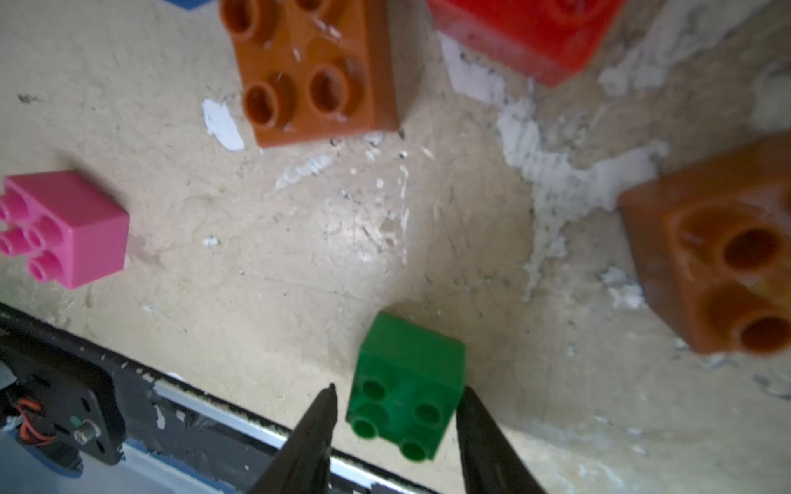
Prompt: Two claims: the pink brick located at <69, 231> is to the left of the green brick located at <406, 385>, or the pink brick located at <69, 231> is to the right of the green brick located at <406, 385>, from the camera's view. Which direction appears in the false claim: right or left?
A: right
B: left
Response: A

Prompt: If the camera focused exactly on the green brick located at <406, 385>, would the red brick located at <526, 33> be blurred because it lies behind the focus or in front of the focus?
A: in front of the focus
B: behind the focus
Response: A

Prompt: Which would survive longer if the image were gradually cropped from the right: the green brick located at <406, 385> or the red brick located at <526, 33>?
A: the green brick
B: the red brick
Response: A

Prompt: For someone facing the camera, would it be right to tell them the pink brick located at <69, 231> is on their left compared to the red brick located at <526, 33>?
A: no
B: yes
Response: A

